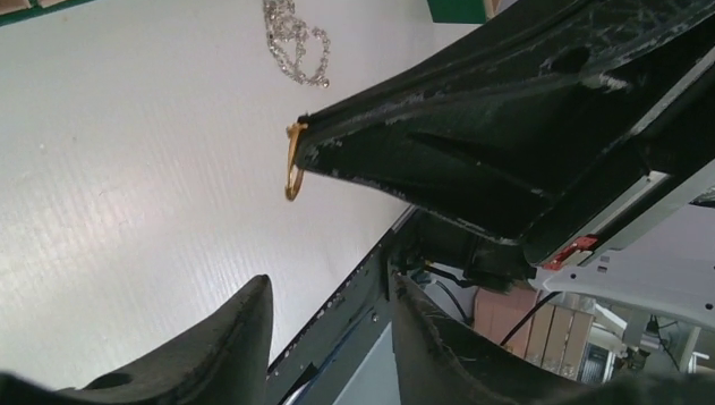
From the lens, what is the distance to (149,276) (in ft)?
0.864

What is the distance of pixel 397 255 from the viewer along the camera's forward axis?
0.550m

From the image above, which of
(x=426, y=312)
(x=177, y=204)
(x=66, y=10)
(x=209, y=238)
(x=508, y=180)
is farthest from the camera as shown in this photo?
(x=209, y=238)

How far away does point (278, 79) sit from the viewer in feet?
1.073

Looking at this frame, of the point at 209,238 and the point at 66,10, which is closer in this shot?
the point at 66,10

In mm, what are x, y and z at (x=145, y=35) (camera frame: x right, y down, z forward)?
(-103, -80, 234)

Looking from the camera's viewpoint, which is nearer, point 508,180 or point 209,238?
point 508,180

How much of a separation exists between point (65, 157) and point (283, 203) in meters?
0.170

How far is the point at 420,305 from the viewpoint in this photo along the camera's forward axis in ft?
0.366

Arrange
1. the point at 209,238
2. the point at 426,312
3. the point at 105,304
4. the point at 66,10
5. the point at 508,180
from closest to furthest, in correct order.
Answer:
the point at 426,312 → the point at 508,180 → the point at 66,10 → the point at 105,304 → the point at 209,238

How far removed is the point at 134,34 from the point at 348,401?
1.438ft

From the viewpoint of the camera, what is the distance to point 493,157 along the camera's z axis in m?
0.153

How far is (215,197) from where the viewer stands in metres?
0.297

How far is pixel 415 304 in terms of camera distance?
0.113m

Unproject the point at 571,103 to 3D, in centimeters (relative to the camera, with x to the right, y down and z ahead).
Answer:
(6.1, -2.8, 14.3)

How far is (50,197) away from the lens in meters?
0.207

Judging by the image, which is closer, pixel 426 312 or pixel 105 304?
pixel 426 312

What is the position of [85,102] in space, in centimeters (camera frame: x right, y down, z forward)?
(-12.2, -4.4, 21.3)

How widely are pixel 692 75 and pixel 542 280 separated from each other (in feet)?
1.332

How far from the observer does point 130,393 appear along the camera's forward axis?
0.058m

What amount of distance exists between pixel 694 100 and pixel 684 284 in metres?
0.377

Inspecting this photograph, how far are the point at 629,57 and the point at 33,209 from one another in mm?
223
